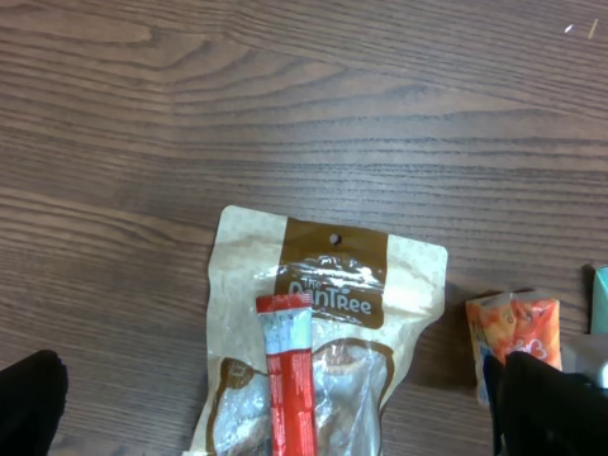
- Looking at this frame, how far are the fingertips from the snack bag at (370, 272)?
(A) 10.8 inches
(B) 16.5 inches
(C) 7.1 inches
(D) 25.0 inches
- (C)
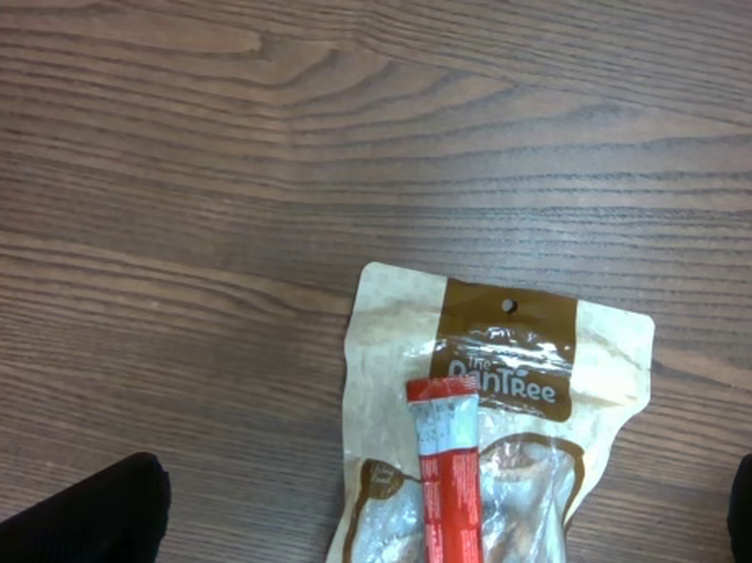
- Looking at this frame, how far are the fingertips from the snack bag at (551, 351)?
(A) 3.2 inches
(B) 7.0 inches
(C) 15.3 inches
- (B)
